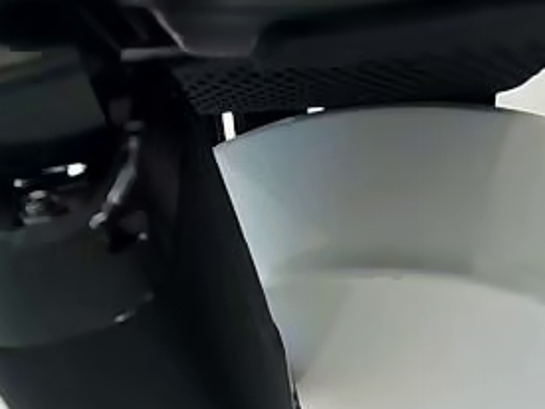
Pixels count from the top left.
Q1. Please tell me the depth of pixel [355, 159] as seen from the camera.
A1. ~9.1 centimeters

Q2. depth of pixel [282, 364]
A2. ~7.2 centimeters

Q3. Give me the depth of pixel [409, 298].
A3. ~8.4 centimeters

